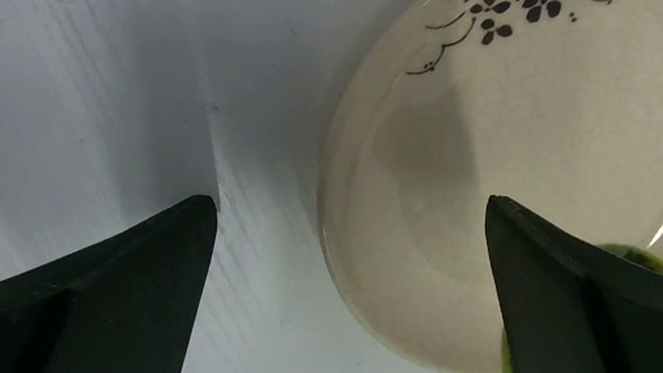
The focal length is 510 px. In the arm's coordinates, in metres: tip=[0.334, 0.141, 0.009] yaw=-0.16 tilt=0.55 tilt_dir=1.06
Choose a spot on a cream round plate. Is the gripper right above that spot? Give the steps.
Cream round plate: at (590, 75)
Spot straight below the gripper: (348, 207)
Gap right in the image ≈ 0.074 m
Gap up in the image ≈ 0.034 m
Image right, in the arm's axes = (cos(yaw), sin(yaw)) = (cos(-0.16), sin(-0.16)) = (0.987, -0.159)
Image up, in the arm's axes = (-sin(yaw), cos(yaw)) = (0.159, 0.987)
Move = gap right * image right + gap up * image up = 0.074 * (0.987, -0.159) + 0.034 * (0.159, 0.987) = (0.078, 0.022) m
New position = tip + move = (0.334, 0.141) + (0.078, 0.022) = (0.412, 0.163) m
Distance to move = sqrt(0.078^2 + 0.022^2) = 0.081 m
Lined up (within 0.02 m)? 0.081 >= 0.02, so no
